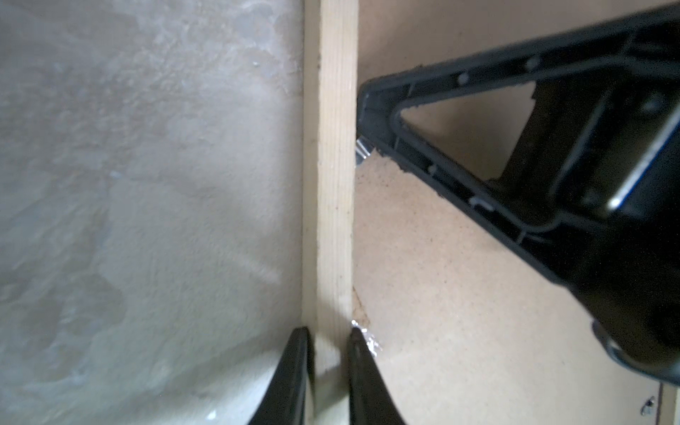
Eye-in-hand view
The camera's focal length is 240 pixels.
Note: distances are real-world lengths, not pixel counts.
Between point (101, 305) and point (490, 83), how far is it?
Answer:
Roughly 137 millimetres.
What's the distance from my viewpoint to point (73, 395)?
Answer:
Roughly 76 millimetres.
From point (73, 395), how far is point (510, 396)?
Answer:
Roughly 197 millimetres.
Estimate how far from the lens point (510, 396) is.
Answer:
Roughly 132 millimetres.
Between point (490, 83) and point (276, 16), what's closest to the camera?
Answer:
Point (490, 83).
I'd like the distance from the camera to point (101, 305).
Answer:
Roughly 77 millimetres.
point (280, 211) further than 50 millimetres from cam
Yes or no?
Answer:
Yes.
